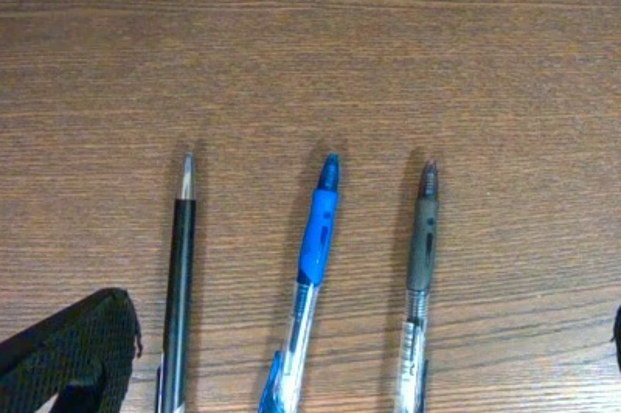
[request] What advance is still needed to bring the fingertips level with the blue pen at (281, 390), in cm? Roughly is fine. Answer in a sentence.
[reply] Measured along the approach axis, the fingertips are short of the blue pen at (281, 390) by 7 centimetres.
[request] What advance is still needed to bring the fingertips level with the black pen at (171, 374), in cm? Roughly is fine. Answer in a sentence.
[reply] Measured along the approach axis, the fingertips are short of the black pen at (171, 374) by 7 centimetres.
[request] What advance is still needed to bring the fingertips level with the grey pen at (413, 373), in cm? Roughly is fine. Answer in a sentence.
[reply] Measured along the approach axis, the fingertips are short of the grey pen at (413, 373) by 8 centimetres.
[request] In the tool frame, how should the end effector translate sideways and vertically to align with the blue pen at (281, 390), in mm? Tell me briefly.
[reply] Shift 42 millimetres left and 122 millimetres down.
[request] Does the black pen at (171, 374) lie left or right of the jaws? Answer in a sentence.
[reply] The black pen at (171, 374) is positioned to the gripper's left.
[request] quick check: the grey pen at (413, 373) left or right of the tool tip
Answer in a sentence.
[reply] The grey pen at (413, 373) is positioned to the gripper's right.
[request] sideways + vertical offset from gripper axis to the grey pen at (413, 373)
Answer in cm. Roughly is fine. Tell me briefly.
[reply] Go 1 centimetre right and 12 centimetres down.
